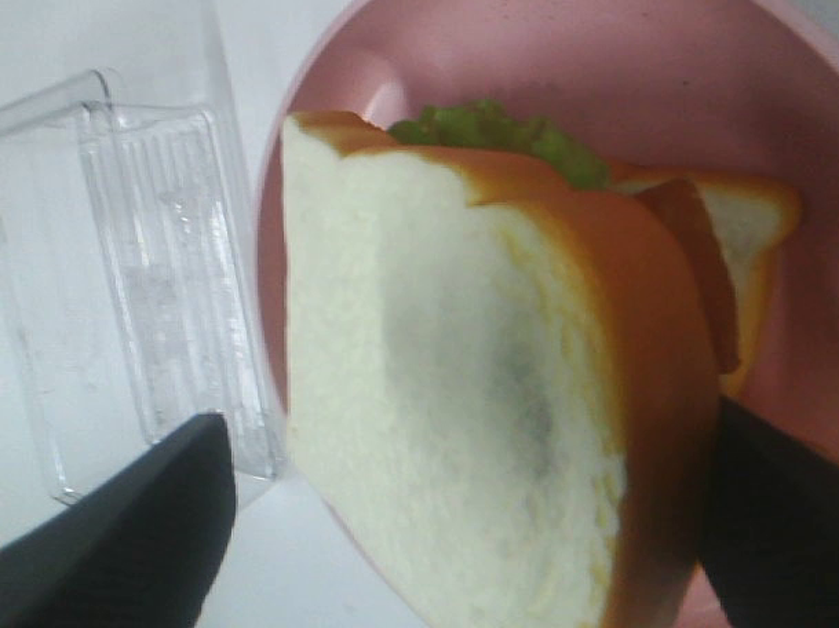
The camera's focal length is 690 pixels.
To line the tool tip up with the pink plate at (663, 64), do you move up or down in the image? Up.
After going 6 inches forward, am I still short of the pink plate? (yes/no) No.
Sideways distance, fingertips to the pink plate in inches? 2.2 inches right.
